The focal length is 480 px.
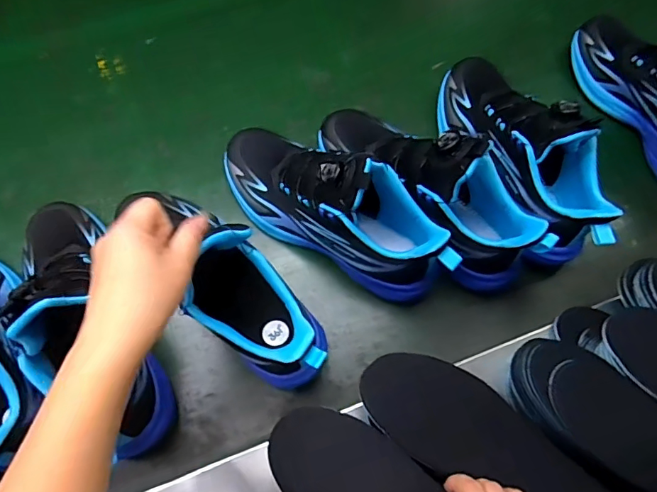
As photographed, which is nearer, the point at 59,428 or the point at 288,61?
the point at 59,428

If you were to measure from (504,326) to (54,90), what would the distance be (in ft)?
2.09

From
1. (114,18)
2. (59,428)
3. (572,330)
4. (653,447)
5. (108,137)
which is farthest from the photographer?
(114,18)

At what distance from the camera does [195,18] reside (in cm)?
67.9

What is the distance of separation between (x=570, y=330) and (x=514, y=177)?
173 mm

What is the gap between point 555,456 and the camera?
1.392 ft

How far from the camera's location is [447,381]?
458 mm

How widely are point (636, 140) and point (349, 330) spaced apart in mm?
448

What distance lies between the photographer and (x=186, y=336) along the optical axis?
1.752 feet

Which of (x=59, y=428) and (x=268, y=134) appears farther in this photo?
(x=268, y=134)

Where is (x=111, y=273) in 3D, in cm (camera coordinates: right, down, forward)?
(-13.1, 1.6, 29.1)

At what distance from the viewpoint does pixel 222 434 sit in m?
0.49

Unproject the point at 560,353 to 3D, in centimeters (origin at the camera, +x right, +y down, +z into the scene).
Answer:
(21.3, 9.9, 44.2)

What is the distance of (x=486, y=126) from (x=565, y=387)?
291 millimetres

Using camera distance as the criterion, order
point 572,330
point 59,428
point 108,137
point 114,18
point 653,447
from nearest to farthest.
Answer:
point 59,428 < point 653,447 < point 572,330 < point 108,137 < point 114,18

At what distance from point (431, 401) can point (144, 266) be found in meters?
0.29

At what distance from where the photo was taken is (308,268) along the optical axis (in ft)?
1.85

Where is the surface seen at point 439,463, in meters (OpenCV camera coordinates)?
(0.096, 0.188, 0.415)

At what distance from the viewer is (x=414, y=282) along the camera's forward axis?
1.658 feet

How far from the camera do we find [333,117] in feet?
1.89

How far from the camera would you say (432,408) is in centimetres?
44.3

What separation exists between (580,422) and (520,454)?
5.8cm
